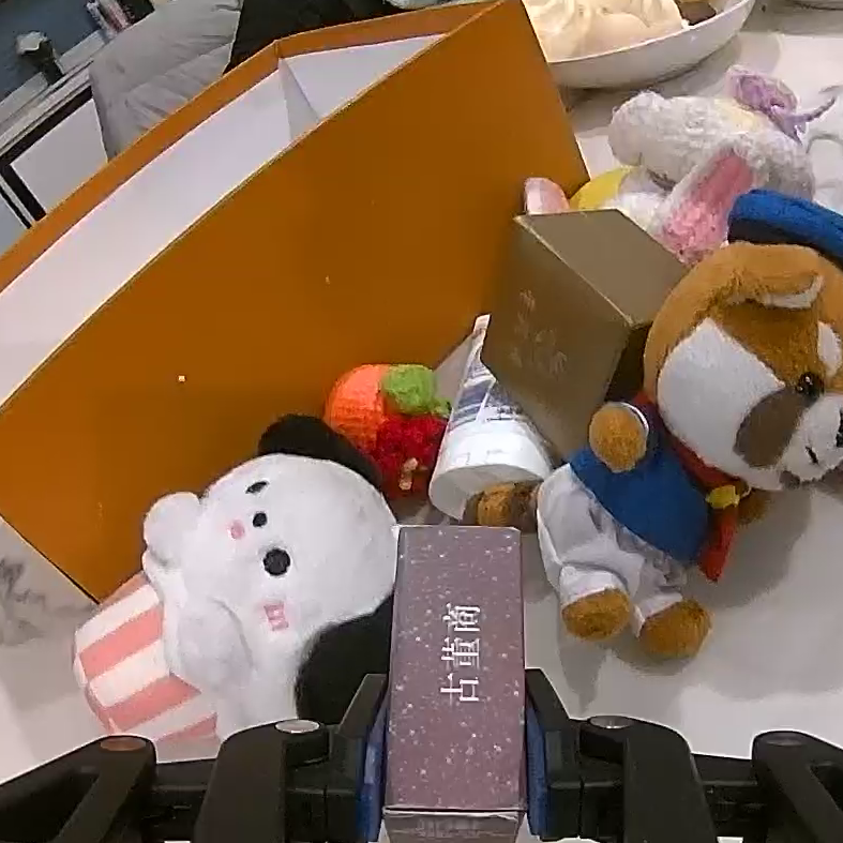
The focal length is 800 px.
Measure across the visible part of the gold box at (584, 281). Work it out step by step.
Physical size: about 6.3 cm
Opposite edges: (527, 415), (615, 210)
Size in pixels = sqrt((615 - 527)^2 + (415 - 210)^2) = 223 px
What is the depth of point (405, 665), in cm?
11.7
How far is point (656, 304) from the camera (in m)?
0.18
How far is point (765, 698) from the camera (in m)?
0.19
